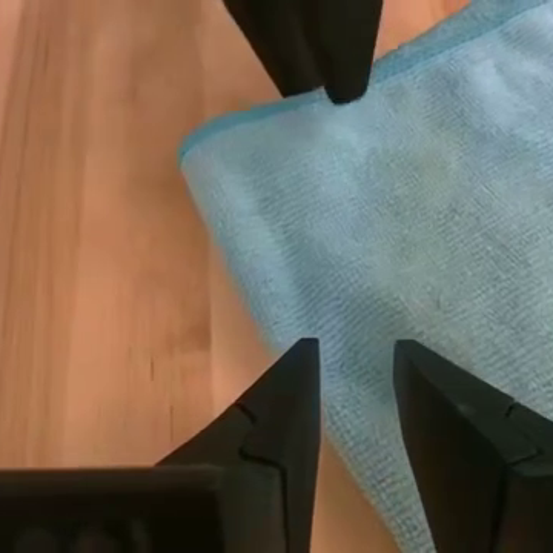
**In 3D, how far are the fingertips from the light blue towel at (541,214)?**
about 0.075 meters

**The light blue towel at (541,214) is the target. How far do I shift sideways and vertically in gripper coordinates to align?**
0.054 meters right / 0.021 meters up

